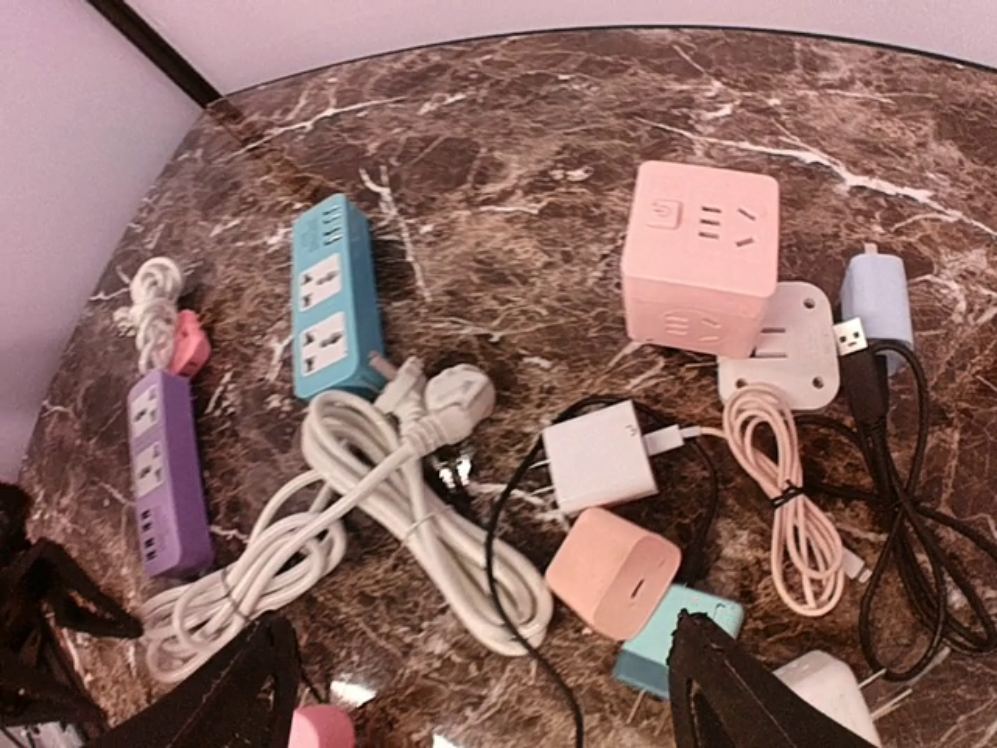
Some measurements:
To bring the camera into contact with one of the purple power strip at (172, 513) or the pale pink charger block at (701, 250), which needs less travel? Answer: The pale pink charger block
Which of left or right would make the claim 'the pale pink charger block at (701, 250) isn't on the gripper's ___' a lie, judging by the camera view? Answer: Right
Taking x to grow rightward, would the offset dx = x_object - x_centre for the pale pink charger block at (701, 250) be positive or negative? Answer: Positive
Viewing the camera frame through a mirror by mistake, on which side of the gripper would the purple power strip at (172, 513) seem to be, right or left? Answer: Right
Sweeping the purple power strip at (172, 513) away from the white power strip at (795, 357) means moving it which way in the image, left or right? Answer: Left
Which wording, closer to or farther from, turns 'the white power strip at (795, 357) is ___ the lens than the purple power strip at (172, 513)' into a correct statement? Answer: Closer to
